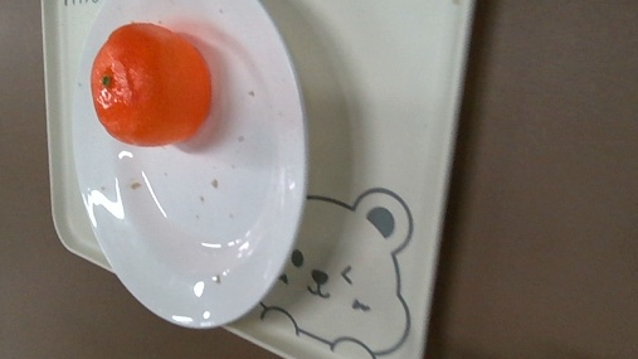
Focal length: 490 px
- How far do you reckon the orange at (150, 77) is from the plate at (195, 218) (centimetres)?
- About 10.9 centimetres.
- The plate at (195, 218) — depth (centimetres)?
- About 34.5 centimetres.
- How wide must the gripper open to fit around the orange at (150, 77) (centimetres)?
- About 7.1 centimetres.
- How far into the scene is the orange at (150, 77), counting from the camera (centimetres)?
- About 27.1 centimetres.
